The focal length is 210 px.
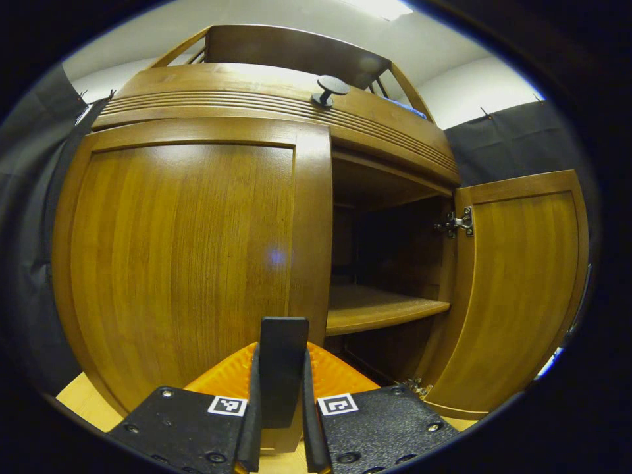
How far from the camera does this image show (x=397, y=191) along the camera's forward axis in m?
0.34

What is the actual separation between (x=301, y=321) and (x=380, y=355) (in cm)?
44.8

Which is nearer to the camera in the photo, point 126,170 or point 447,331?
point 126,170

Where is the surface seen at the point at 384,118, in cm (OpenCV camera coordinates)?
(10.7, -19.1, 24.9)

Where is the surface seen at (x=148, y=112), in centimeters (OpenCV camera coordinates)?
(-16.4, -15.2, 12.8)

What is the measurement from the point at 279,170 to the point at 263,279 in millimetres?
99

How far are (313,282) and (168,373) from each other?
0.562ft

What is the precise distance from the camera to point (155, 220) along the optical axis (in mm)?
129

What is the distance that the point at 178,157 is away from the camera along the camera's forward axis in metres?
0.13

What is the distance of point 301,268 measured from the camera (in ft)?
0.53

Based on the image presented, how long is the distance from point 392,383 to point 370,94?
63.4 cm

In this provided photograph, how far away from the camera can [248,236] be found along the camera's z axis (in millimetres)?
153

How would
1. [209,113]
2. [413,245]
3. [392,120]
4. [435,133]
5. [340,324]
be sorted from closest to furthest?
[209,113] → [340,324] → [392,120] → [435,133] → [413,245]

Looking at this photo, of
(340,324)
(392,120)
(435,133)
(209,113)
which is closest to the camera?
(209,113)

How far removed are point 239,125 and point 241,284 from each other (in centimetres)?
15.0

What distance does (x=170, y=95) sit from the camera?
0.14 m

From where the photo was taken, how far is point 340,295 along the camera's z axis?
1.298ft

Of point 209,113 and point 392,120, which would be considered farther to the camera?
point 392,120

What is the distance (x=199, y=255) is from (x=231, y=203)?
5.2 centimetres

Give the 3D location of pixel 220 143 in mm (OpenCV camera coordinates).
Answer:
(-74, -88, 144)

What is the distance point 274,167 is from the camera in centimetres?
16.0

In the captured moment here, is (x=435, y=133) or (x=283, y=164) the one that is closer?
(x=283, y=164)

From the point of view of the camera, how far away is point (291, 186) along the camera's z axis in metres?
0.17
